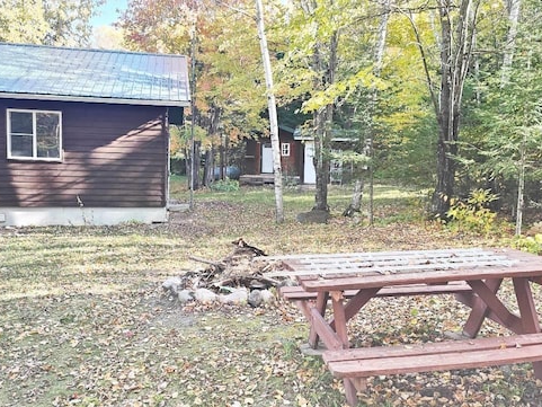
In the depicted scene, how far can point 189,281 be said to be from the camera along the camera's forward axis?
20.6ft

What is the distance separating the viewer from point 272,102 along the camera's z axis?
1263cm

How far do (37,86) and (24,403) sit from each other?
31.7 ft

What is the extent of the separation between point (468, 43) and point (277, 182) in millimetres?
5616

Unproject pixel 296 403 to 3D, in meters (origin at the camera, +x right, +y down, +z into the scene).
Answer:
(0.18, 1.40, 3.44)

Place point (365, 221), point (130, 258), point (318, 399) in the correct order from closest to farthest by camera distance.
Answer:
point (318, 399) < point (130, 258) < point (365, 221)

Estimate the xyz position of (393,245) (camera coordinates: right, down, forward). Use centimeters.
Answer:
(232, 79, 919)

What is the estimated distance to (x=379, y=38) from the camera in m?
12.4

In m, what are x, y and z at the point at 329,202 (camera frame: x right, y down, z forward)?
(2.12, -0.04, 17.69)

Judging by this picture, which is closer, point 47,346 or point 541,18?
point 47,346

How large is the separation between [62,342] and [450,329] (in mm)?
3699

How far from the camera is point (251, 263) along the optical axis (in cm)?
681

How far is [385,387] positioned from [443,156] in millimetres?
8221

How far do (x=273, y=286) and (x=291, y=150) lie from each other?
23046 mm

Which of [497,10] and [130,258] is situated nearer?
[130,258]

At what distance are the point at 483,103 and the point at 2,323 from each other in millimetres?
10290

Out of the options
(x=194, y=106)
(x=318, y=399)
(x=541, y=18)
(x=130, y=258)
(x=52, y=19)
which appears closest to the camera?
(x=318, y=399)

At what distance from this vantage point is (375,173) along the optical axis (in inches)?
471

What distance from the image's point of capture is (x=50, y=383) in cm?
398

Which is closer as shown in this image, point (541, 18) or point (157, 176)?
point (541, 18)

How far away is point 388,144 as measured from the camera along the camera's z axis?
11.8m

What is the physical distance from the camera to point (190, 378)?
392 cm

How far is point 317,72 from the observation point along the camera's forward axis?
42.2 feet
